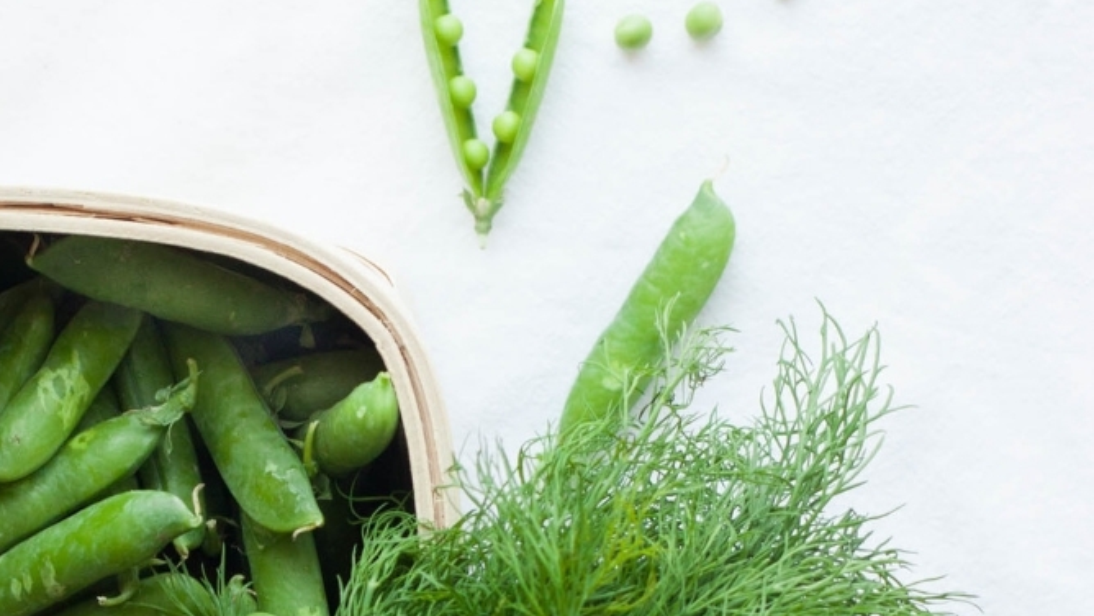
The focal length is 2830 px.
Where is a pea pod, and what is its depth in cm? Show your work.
Location: (177, 285)
Edge pixels: (31, 254), (323, 315)
Apparent span = √((323 - 31)² + (315 - 254)²) = 298 px
True span ≈ 7.0 cm
Distance = focal length · true span / apparent span = 2830 · 7.0 / 298 = 66.5 cm
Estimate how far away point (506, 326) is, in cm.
75.0
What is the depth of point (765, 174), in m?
0.756
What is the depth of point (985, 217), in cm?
75.6
